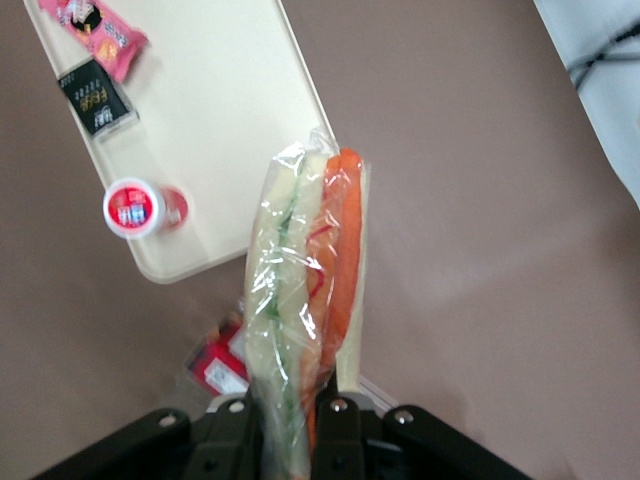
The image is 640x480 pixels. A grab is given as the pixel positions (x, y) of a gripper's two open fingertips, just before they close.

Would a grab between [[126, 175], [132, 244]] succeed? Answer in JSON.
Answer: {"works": true}

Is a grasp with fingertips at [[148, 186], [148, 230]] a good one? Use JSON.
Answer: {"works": false, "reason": "too_narrow"}

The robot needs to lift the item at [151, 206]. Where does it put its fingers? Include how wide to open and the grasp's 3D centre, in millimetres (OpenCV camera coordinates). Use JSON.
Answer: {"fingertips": [[145, 170], [147, 246]], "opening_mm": 78, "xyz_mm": [-184, -33, 396]}

